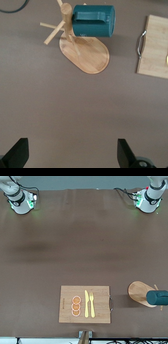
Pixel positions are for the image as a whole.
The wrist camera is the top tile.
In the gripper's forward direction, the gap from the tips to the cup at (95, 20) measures 217 millimeters.
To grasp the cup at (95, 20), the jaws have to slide right.
